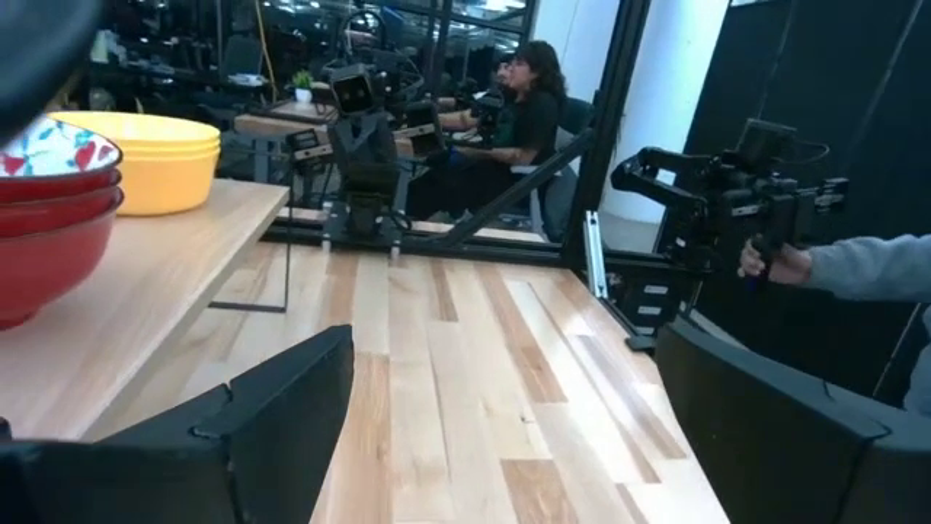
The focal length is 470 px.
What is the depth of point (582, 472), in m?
0.39
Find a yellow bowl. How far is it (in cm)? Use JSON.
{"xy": [166, 182], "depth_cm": 34.4}
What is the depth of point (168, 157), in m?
0.34
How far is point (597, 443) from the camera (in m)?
0.42
